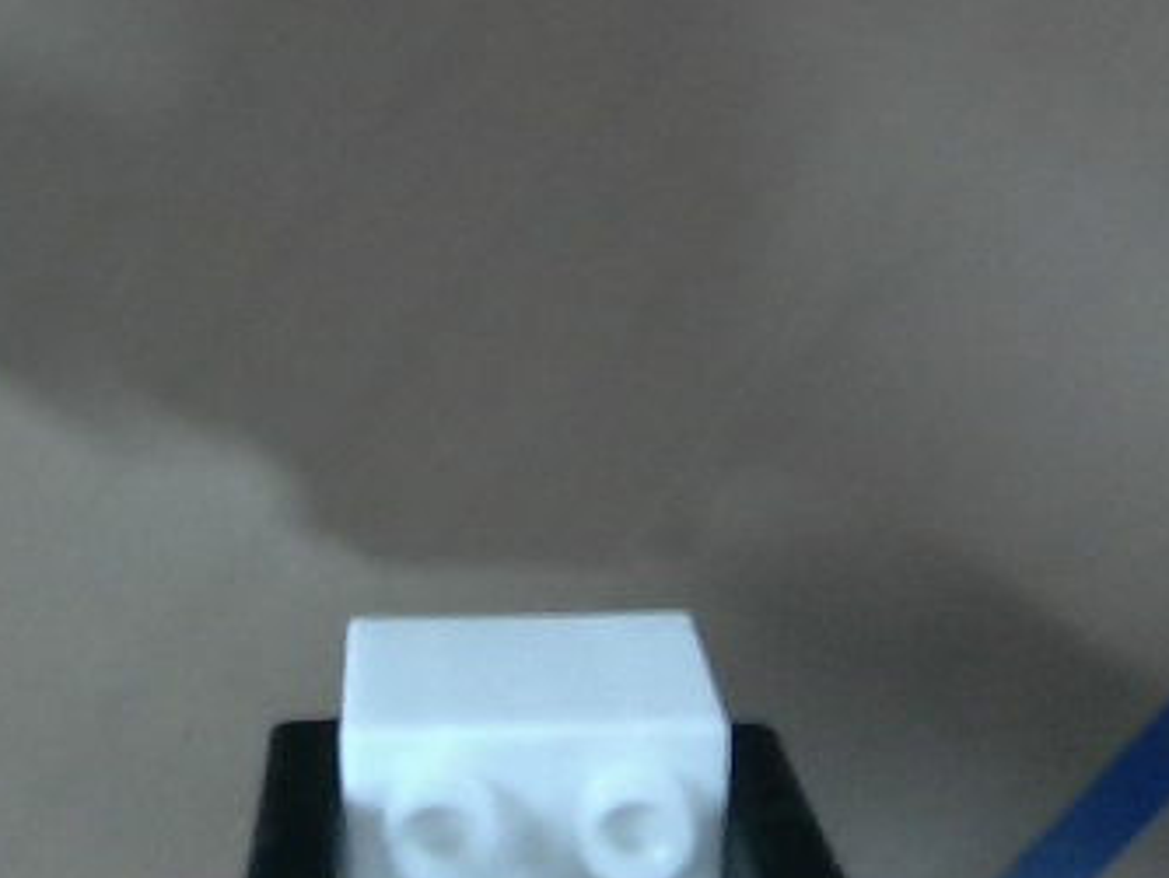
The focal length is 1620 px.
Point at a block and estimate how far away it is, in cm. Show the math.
Position in the image: (530, 760)
Endpoints: (344, 834), (719, 834)
Size in the image = 719 - 344 = 375 px
Physical size ≈ 3.3 cm
Distance = focal length × physical size / size in the image = 1620 × 3.3 / 375 = 14.3 cm
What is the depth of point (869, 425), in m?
0.20
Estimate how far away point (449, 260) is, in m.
0.20
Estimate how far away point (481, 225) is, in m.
0.20
